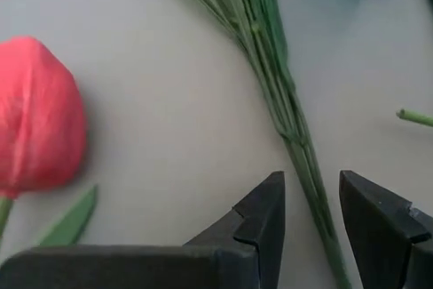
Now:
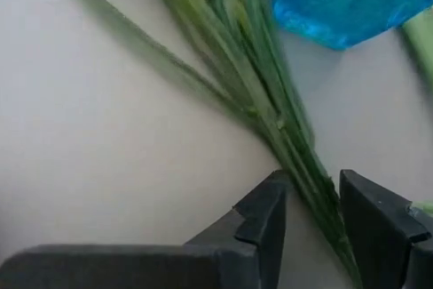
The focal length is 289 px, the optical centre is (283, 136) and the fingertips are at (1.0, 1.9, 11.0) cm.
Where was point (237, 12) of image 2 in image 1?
out of view
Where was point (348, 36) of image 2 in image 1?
out of view
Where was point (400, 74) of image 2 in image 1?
[417, 13]
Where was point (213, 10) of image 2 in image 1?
out of view
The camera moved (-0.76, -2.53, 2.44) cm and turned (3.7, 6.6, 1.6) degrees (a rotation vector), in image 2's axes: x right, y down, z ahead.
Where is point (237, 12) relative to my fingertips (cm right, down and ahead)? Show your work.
Same point in image 1: out of view, so can't triangulate
Depth ≈ 11.6 cm
Right of the camera = (x − centre x) × depth ÷ focal length = (237 − 283) × 11.6 ÷ 289 = -1.8 cm
Down from the camera = (y − centre y) × depth ÷ focal length = (12 − 136) × 11.6 ÷ 289 = -5.0 cm
From the fingertips = (right, down, depth) − fingertips = (-1.8, -5.0, 11.6) − (1.0, 1.9, 11.0) = (-2.8, -6.9, 0.6) cm
Would the fingertips close on that exact spot? no
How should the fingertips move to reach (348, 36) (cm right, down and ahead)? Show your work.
Same point in image 1: out of view, so can't triangulate
Depth ≈ 12.9 cm
Right of the camera = (x − centre x) × depth ÷ focal length = (348 − 283) × 12.9 ÷ 289 = 2.9 cm
Down from the camera = (y − centre y) × depth ÷ focal length = (36 − 136) × 12.9 ÷ 289 = -4.5 cm
From the fingertips = (right, down, depth) − fingertips = (2.9, -4.5, 12.9) − (1.0, 1.9, 11.0) = (1.9, -6.4, 1.9) cm
Would the fingertips close on that exact spot? no
